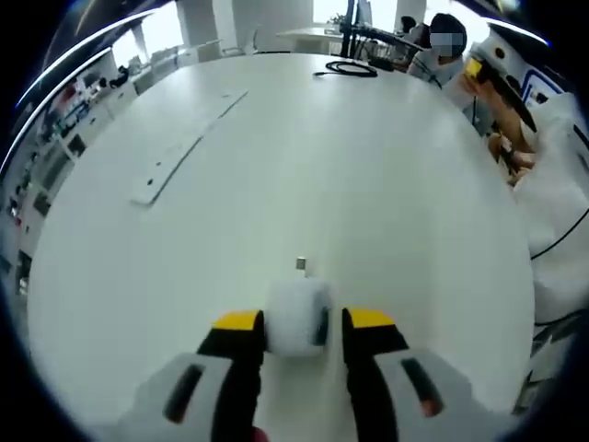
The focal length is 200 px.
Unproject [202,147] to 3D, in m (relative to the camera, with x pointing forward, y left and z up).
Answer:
(0.226, 0.131, 0.098)

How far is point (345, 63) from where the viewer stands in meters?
0.456

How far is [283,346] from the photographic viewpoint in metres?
0.083

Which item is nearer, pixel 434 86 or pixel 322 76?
pixel 322 76

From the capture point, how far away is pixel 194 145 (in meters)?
0.229

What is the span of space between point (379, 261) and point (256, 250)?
0.335 ft

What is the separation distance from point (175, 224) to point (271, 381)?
6.50 inches

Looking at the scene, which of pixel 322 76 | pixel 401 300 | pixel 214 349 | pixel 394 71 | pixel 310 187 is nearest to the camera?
pixel 214 349

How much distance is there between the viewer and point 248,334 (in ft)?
0.248

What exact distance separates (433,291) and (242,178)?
0.707 ft

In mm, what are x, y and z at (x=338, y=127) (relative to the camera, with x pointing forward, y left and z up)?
(243, -54, 129)

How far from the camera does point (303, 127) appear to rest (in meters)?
0.242

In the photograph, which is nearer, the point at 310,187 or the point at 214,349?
the point at 214,349

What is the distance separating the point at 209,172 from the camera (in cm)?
20.0

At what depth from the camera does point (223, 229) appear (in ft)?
0.537

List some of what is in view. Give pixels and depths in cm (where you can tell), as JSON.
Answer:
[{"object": "table", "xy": [368, 183], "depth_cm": 19.1}, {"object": "coiled black cable", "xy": [348, 67]}, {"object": "long white strip", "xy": [185, 148], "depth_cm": 22.6}, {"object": "charger adapter", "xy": [296, 316], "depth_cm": 9.0}]

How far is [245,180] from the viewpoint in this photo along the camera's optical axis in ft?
0.633

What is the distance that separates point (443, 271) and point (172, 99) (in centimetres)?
62.0
